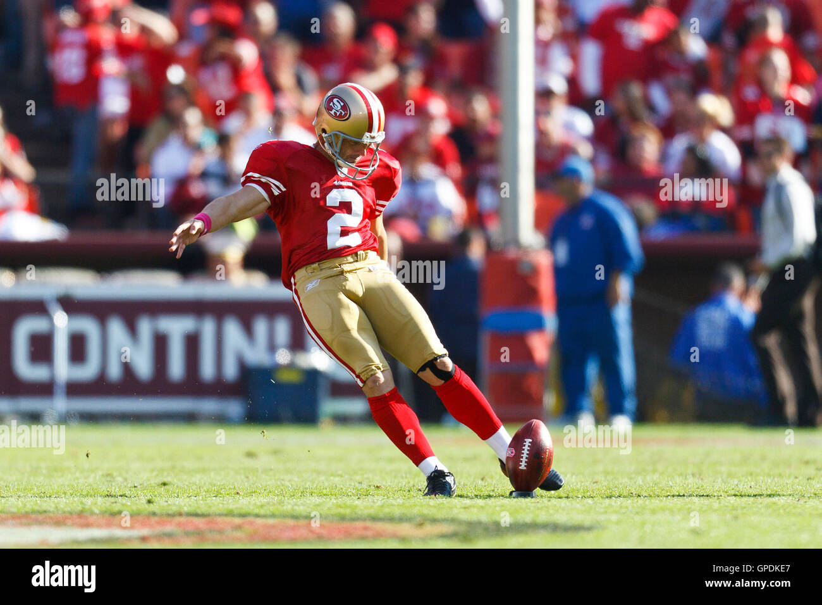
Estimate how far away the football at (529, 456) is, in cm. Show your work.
Edges: (531, 419), (531, 492)
Physical span ≈ 35.1 cm
Span in pixels = 492 - 419 = 73 px
Focal length ≈ 1300 px
Distance = focal length × physical span / span in pixels = 1300 × 35.1 / 73 = 625.1 cm
